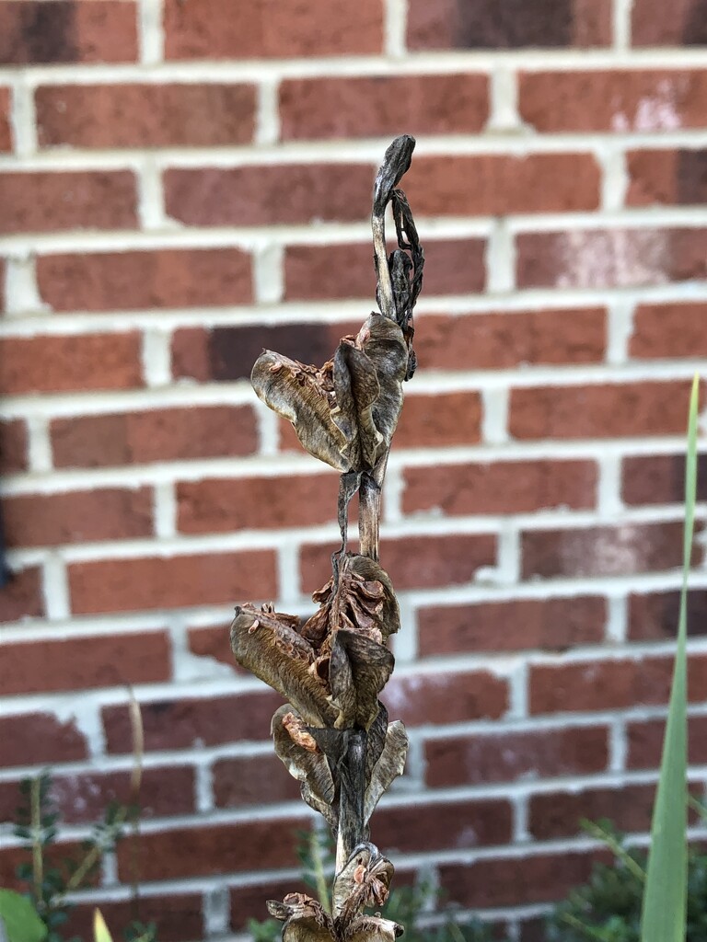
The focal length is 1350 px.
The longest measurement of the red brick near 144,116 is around nineteen centimetres.
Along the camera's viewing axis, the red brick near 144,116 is one hundred twenty centimetres out.
